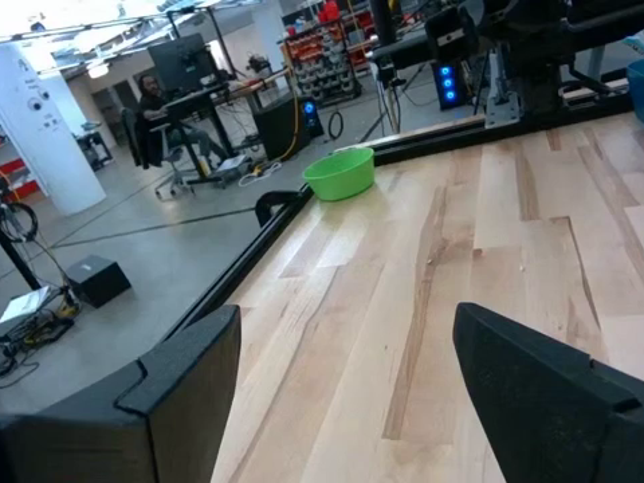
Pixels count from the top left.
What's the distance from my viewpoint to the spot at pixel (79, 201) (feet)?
The spot at pixel (79, 201) sits 15.8 ft from the camera.
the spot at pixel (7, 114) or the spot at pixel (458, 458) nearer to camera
Of the spot at pixel (7, 114) and the spot at pixel (458, 458), the one in front from the camera's view is the spot at pixel (458, 458).
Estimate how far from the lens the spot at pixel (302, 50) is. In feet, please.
The estimated depth of the spot at pixel (302, 50) from the camera is 15.7 ft.
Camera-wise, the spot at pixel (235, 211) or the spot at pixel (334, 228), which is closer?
Of the spot at pixel (235, 211) and the spot at pixel (334, 228), the shallower in depth is the spot at pixel (334, 228).
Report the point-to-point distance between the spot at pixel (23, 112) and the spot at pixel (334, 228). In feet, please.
The actual distance between the spot at pixel (23, 112) and the spot at pixel (334, 228) is close to 16.7 ft.
